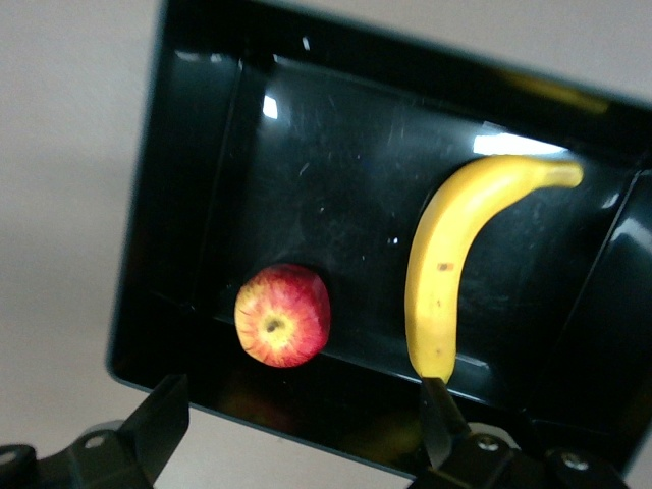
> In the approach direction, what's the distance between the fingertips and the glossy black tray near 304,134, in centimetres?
Looks like 14.8 centimetres.
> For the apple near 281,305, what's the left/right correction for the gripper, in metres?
0.022 metres left or so.
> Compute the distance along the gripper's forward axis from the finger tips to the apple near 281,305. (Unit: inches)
About 4.0 inches along the axis.
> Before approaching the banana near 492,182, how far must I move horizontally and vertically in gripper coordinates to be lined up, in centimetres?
Move 11.6 centimetres right and 9.7 centimetres up.
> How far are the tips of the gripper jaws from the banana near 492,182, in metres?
0.181 metres.
